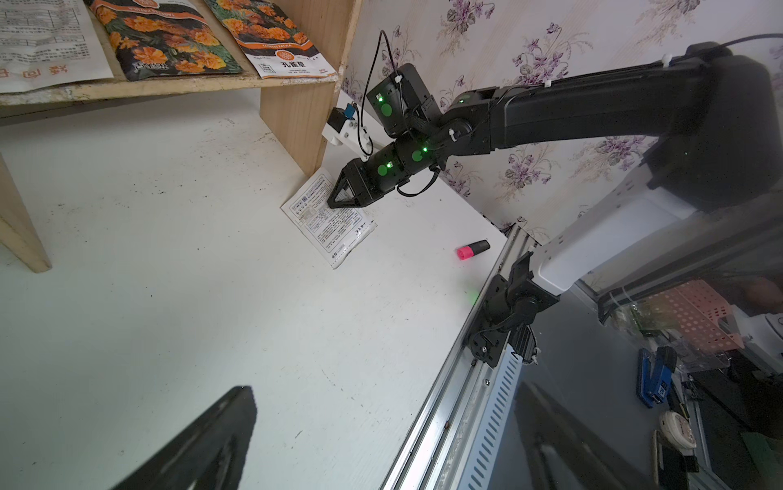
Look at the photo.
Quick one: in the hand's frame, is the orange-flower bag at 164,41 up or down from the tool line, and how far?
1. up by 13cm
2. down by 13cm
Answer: 1. up by 13cm
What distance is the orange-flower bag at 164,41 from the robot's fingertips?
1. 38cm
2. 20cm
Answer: 1. 38cm
